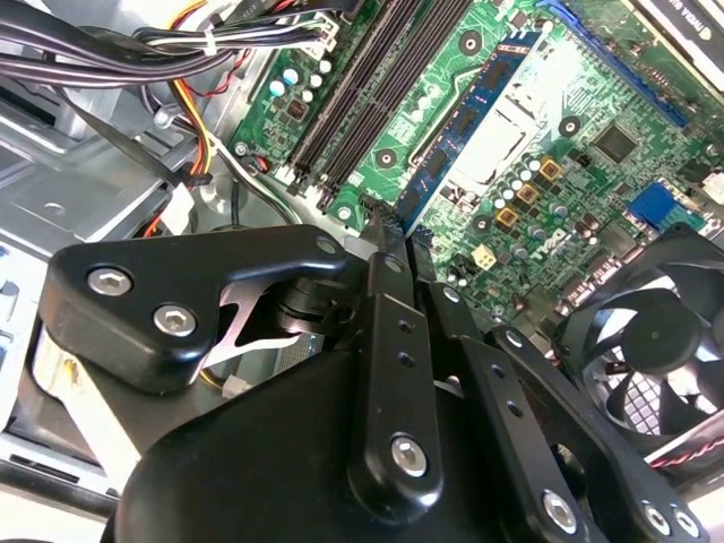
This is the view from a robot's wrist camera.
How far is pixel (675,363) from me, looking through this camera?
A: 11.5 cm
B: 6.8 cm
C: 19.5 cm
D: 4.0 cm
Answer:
C
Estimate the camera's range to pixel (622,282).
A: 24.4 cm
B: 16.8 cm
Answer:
A
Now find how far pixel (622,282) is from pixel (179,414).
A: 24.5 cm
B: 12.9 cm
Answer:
A
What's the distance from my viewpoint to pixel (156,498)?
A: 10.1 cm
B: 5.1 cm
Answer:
B
